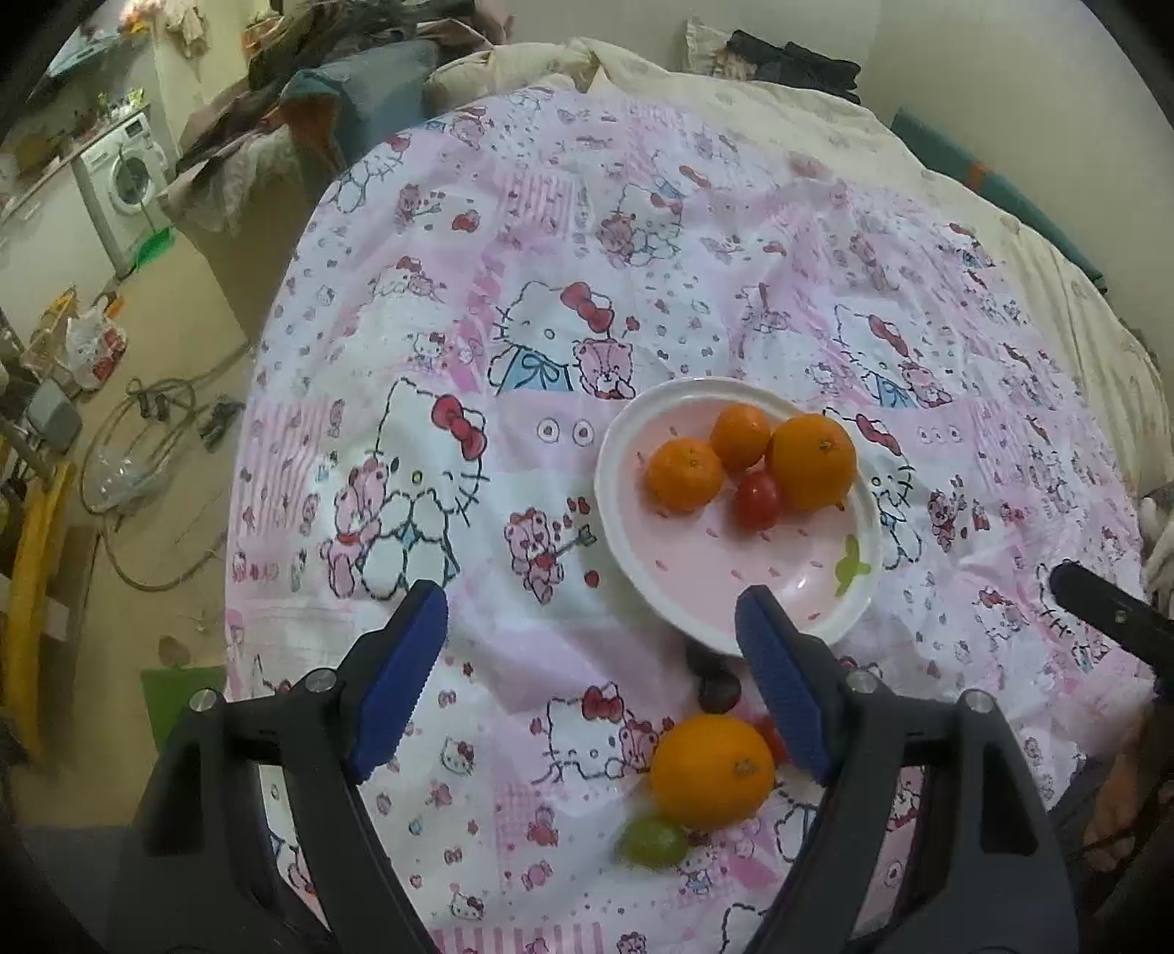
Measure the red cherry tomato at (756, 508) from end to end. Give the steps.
True size ≈ 3.9 cm
Opposite edges: (751, 471), (760, 532)
Apparent size = sqrt((760 - 751)^2 + (532 - 471)^2) = 62 px
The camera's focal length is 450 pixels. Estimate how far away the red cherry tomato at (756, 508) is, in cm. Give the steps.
Distance from the camera = focal length * true size / apparent size = 450 * 3.9 / 62 = 28.3 cm
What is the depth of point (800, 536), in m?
0.28
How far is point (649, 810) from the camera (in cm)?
18.3
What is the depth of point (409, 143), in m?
0.34
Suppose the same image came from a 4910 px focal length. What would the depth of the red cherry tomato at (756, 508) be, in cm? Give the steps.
Distance from the camera = focal length * true size / apparent size = 4910 * 3.9 / 62 = 308.9 cm
